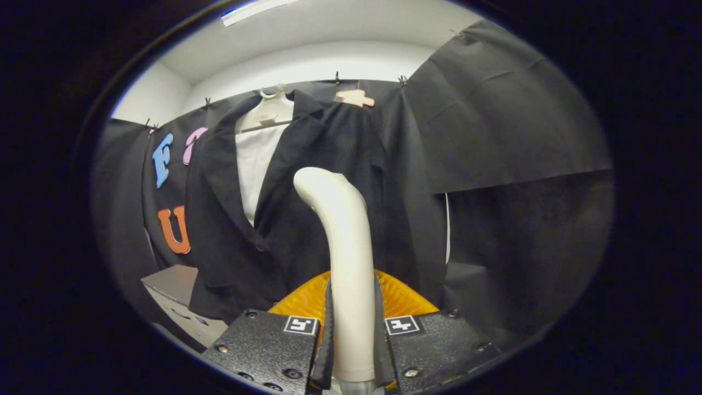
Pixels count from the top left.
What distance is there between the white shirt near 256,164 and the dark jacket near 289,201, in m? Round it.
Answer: 0.09m
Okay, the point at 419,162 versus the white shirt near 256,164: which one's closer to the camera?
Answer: the white shirt near 256,164
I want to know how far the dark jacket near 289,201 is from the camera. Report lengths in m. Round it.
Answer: 0.24m
